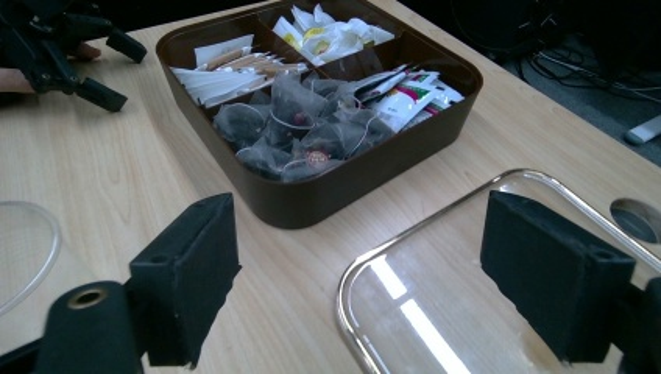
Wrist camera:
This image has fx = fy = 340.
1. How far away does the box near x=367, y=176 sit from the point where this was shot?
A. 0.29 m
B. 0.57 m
A
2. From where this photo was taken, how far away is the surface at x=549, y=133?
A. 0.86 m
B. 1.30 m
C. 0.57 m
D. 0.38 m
D
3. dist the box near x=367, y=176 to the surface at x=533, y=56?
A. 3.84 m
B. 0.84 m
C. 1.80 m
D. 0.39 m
C
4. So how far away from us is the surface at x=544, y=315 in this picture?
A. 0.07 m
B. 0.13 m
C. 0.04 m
A
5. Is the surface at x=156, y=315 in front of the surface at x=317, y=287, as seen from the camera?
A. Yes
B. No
A
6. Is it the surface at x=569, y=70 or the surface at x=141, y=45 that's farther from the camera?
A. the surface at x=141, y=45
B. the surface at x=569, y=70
B
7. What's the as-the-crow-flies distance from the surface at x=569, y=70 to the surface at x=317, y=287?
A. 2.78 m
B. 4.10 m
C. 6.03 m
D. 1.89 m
D
